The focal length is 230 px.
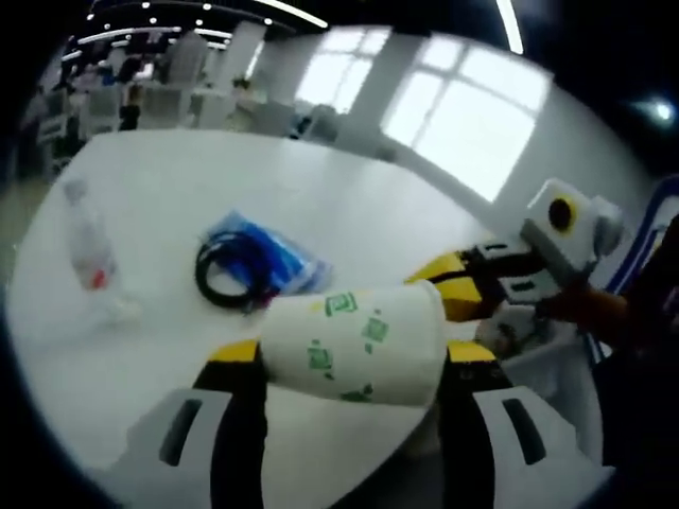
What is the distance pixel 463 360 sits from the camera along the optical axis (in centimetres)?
8.3

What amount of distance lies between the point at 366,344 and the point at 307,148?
1138mm

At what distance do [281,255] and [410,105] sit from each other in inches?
114.61

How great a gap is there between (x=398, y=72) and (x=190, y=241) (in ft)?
10.857

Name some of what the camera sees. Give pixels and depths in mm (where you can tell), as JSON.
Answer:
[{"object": "coiled black cable", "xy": [228, 270]}, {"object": "white table", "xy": [171, 181], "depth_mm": 392}, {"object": "blue packet", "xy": [282, 261], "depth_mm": 311}, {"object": "white paper cup", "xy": [355, 345], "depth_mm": 91}, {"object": "clear plastic bottle", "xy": [91, 255]}]

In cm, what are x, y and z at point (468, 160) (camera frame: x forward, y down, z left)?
(207.9, -97.1, -131.1)

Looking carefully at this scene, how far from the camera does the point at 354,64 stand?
2.808 m

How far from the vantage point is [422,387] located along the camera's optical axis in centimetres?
8.1

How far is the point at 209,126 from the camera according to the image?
219.7 centimetres

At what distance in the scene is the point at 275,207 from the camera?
502mm

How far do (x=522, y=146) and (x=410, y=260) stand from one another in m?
2.243

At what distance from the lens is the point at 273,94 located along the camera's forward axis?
409.8cm

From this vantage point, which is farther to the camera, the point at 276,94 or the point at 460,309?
the point at 276,94

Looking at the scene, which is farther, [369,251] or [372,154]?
[372,154]

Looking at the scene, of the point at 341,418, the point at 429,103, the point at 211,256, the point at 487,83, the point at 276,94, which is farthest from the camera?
the point at 276,94

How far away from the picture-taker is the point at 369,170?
4.079 feet

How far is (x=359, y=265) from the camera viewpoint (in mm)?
464

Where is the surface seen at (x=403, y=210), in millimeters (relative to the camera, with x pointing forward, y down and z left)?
(885, -158, -223)
